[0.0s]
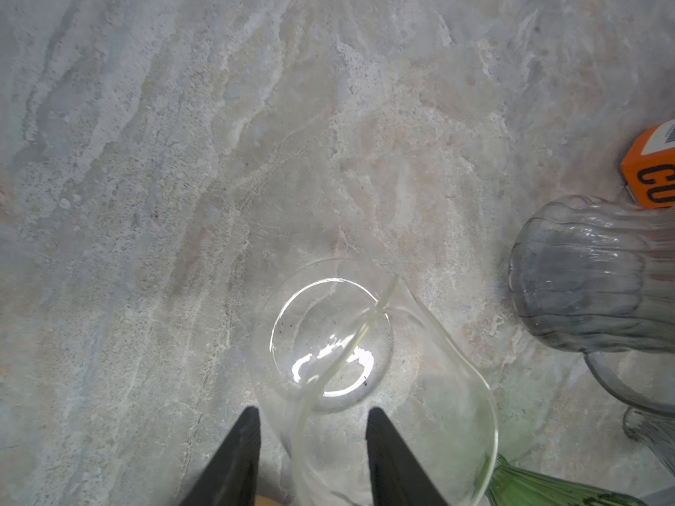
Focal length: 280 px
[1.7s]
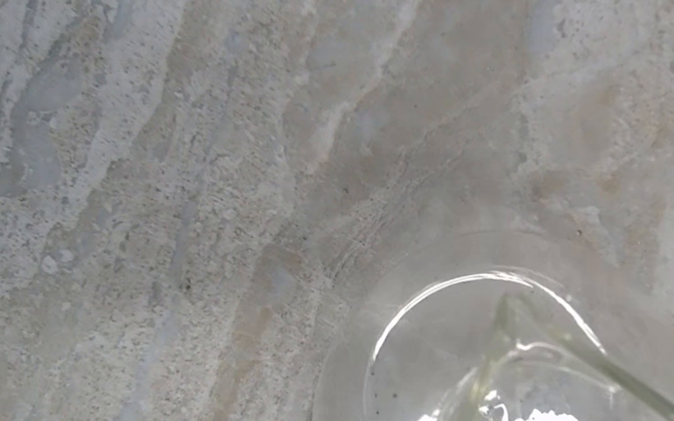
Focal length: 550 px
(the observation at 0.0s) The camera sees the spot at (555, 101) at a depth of 24.4 centimeters.
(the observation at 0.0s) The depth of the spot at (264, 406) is 19.4 centimeters.
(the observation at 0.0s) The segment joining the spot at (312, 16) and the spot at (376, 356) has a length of 22.9 centimeters.
